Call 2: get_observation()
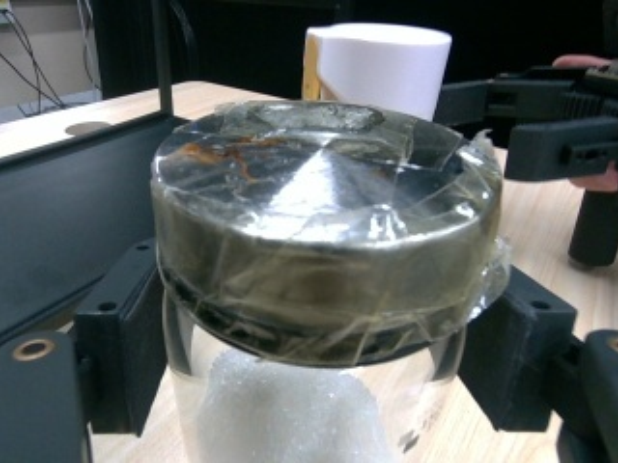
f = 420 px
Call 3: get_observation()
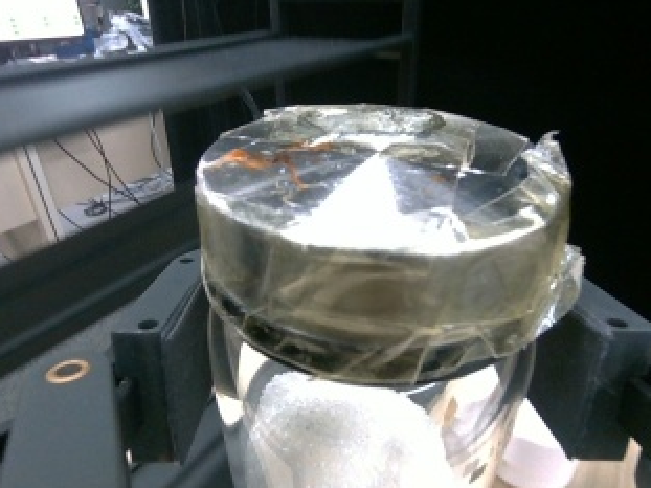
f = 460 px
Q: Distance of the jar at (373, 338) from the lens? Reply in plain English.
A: The camera is 6.1 centimetres from the jar at (373, 338).
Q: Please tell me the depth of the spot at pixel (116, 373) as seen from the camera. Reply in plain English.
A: Approximately 7.4 centimetres.
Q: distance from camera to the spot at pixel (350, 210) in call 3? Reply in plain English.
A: I'd estimate 6.2 centimetres.
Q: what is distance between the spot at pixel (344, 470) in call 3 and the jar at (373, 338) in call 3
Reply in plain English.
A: It's about 2.5 centimetres.
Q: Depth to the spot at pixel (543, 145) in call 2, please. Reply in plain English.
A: 19.6 centimetres from the camera.
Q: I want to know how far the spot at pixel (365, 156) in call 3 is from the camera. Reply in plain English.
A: Close to 7.8 centimetres.
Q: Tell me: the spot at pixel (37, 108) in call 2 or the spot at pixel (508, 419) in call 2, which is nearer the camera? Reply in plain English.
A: The closer one is the spot at pixel (508, 419) in call 2.
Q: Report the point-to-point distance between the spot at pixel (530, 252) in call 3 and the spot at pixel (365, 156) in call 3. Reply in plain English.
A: It's about 3.1 centimetres.
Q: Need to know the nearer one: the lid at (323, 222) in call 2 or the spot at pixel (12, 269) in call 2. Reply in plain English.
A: The lid at (323, 222) in call 2 is nearer the lens.
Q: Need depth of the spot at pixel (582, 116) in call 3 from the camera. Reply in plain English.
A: I'd estimate 92.4 centimetres.
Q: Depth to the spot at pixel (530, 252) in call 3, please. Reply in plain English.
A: Close to 6.1 centimetres.
